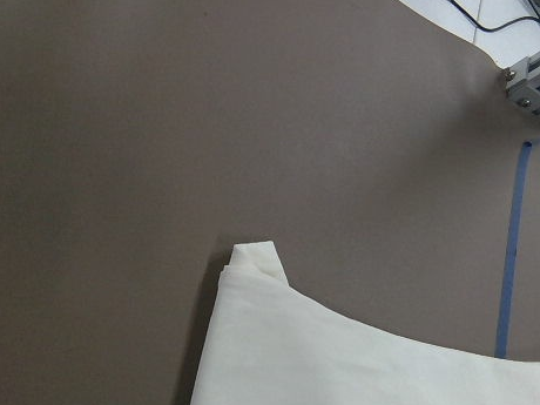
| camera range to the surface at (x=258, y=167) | 34 centimeters |
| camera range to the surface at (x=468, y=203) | 40 centimeters |
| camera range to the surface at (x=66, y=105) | 30 centimeters |
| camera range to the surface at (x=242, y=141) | 34 centimeters |
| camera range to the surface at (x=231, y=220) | 32 centimeters |
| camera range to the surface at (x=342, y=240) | 35 centimeters |
